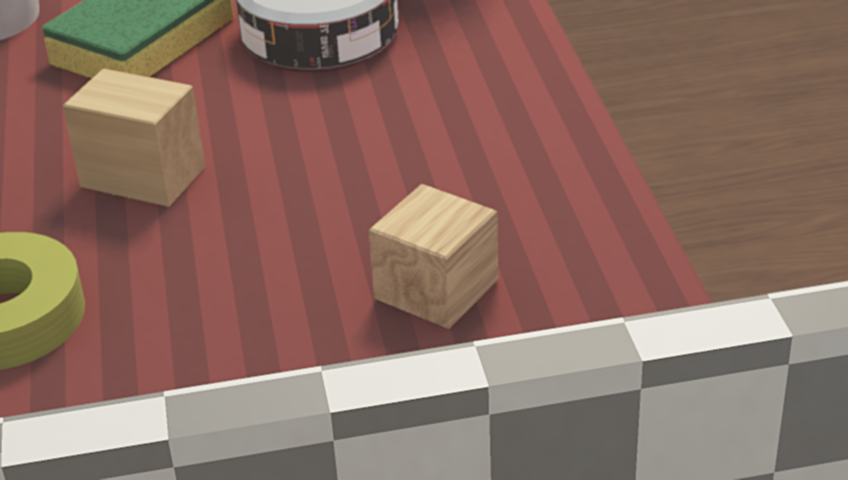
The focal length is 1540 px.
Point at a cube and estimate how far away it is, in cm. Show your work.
Position in the image: (434, 255)
Edge pixels: (410, 312), (456, 197)
Span in pixels = √((456 − 410)² + (312 − 197)²) = 124 px
True span ≈ 5.2 cm
Distance = focal length × true span ÷ span in pixels = 1540 × 5.2 ÷ 124 = 64.6 cm
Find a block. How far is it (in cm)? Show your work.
Position in the image: (135, 136)
Edge pixels: (67, 124), (202, 150)
Span in pixels = √((202 − 67)² + (150 − 124)²) = 137 px
True span ≈ 6.3 cm
Distance = focal length × true span ÷ span in pixels = 1540 × 6.3 ÷ 137 = 70.8 cm
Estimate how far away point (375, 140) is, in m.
0.749
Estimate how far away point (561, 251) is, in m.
0.672
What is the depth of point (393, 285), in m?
0.638
